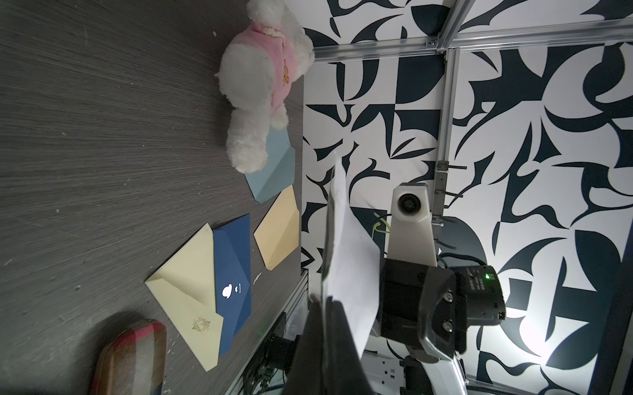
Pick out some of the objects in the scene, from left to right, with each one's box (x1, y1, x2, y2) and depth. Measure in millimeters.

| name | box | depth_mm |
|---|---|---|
| plaid fabric case | [91, 320, 167, 395] | 229 |
| cream envelope | [145, 224, 224, 371] | 319 |
| navy blue envelope | [213, 214, 251, 355] | 400 |
| white plush toy | [216, 0, 314, 173] | 251 |
| light blue envelope | [245, 128, 295, 203] | 569 |
| cream envelope | [254, 185, 300, 270] | 600 |

